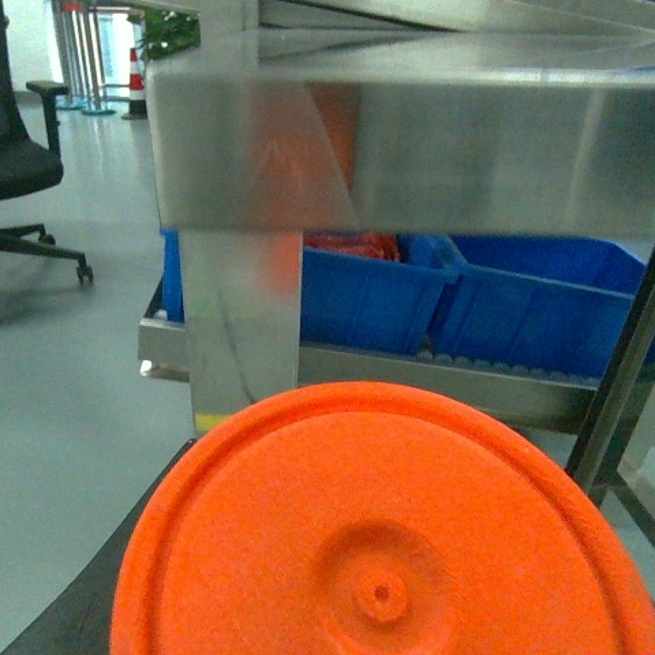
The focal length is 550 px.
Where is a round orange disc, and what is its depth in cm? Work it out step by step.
Position in the image: (389, 534)
Edge pixels: (139, 518), (605, 518)
Span in the image = 605 − 139 = 466 px
Real span ≈ 5.9 cm
Distance from the camera = focal length × real span ÷ span in the image = 550 × 5.9 ÷ 466 = 7.0 cm
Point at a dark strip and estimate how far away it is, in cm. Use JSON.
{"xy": [96, 594], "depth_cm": 7.0}
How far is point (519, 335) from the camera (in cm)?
95.8
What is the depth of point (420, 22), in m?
0.648
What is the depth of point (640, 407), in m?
0.829
